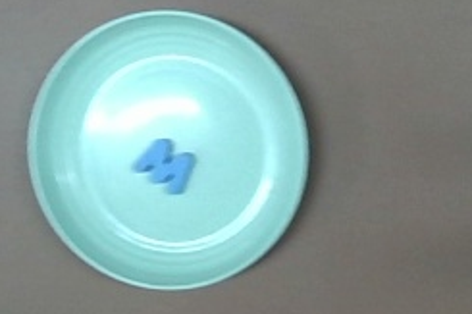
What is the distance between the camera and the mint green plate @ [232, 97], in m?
0.543
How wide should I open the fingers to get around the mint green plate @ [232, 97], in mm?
203
